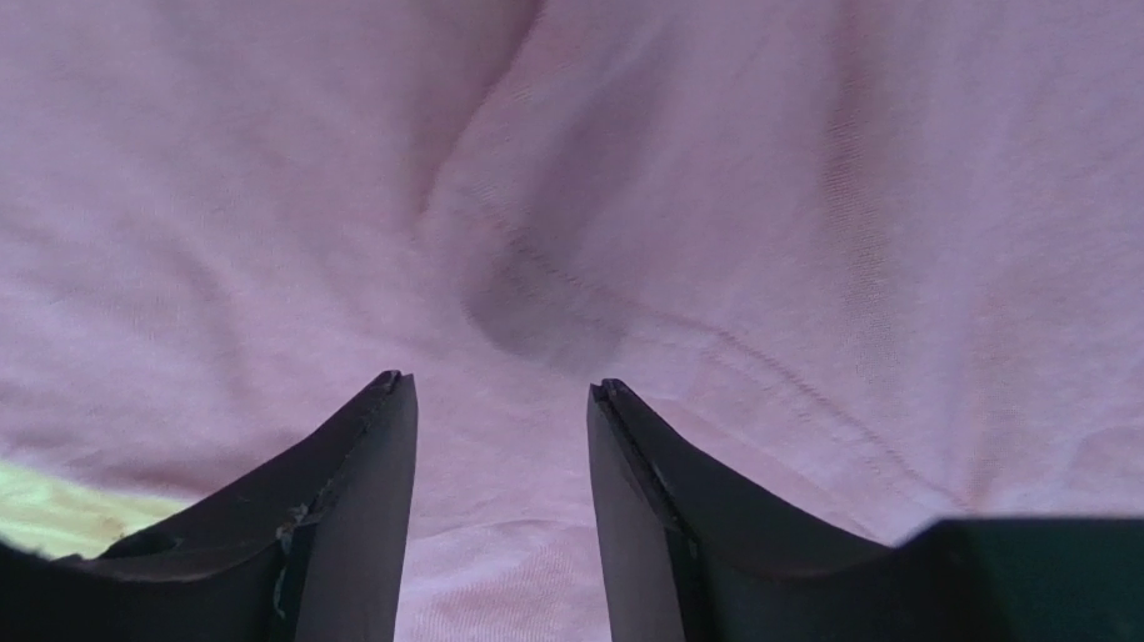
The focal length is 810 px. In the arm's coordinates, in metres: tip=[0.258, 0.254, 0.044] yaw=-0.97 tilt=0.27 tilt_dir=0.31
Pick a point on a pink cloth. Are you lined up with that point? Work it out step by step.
Pink cloth: pixel (795, 135)
Spot straight below the gripper: (486, 302)
Error right in the image ~ 0.059 m
Error up in the image ~ 0.036 m
Image right, in the arm's axes = (cos(yaw), sin(yaw)) = (cos(-0.97), sin(-0.97)) = (0.565, -0.825)
Image up, in the arm's axes = (-sin(yaw), cos(yaw)) = (0.825, 0.565)
Move = error right * image right + error up * image up = 0.059 * (0.565, -0.825) + 0.036 * (0.825, 0.565) = (0.063, -0.028) m
New position = tip + move = (0.258, 0.254) + (0.063, -0.028) = (0.321, 0.226) m
Distance to move = sqrt(0.063**2 + (-0.028)**2) = 0.069 m
Lined up (within 0.02 m)? 0.069 >= 0.02, so no
